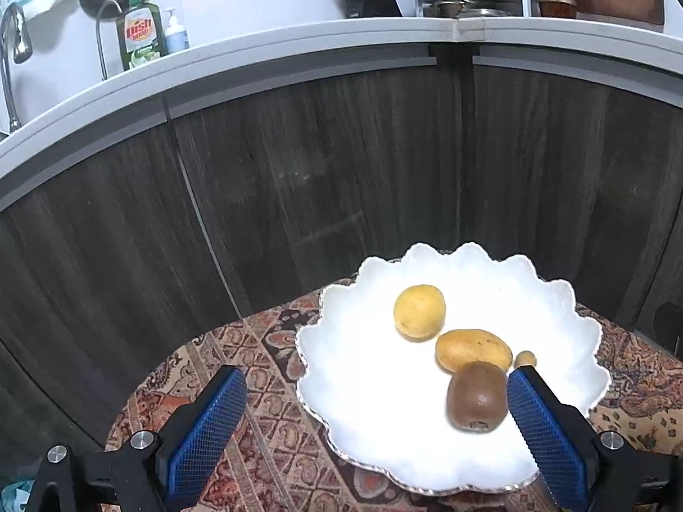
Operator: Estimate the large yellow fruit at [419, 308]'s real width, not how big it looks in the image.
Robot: Looks like 2.2 in.
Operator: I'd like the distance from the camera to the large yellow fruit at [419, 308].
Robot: Its depth is about 13.7 in.
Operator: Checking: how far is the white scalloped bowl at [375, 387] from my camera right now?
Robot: That's 12.8 in.
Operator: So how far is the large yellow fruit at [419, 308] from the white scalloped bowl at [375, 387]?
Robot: Around 3.6 in.
